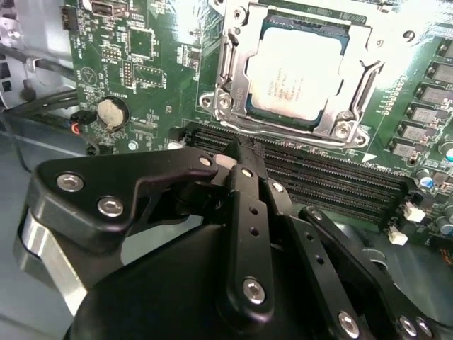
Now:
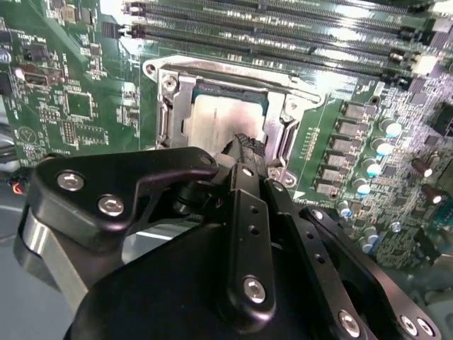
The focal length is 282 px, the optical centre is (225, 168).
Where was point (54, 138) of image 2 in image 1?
[114, 80]
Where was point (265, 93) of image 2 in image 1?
[346, 27]
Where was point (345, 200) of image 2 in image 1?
[425, 168]
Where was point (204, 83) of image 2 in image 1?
[276, 16]
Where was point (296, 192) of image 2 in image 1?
[366, 154]
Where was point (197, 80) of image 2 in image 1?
[269, 11]
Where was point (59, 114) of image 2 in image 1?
[120, 53]
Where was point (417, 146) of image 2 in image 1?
out of view
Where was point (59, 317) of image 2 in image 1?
hidden
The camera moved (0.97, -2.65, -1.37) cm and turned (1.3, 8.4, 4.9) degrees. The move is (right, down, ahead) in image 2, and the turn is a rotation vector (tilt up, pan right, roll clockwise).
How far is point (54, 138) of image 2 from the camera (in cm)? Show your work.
Match in image 1: (114, 80)
Lens distortion: small
Without the rotation = (114, 80) rotated by (-1.3, -8.4, -4.9) degrees = (56, 93)
Parallax in y = 93 − 138 = -45 px
Pixels from centre = 93 − 168 = -75 px
Depth = (focal length × move down − pixels from centre × move ahead) / parallax = (282 × (-2.65) − (-75) × (-1.37)) / (-45) = (-747.3 − 102.75) / (-45) = -850.05 / (-45) = 18.9 cm
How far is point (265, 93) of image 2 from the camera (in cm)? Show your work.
Match in image 1: (346, 27)
Lens distortion: small
Without the rotation = (346, 27) rotated by (-1.3, -8.4, -4.9) degrees = (287, 34)
Parallax in y = 34 − 93 = -59 px
Pixels from centre = 34 − 168 = -134 px
Depth = (focal length × move down − pixels from centre × move ahead) / parallax = (282 × (-2.65) − (-134) × (-1.37)) / (-59) = (-747.3 − 183.58) / (-59) = -930.88 / (-59) = 15.8 cm
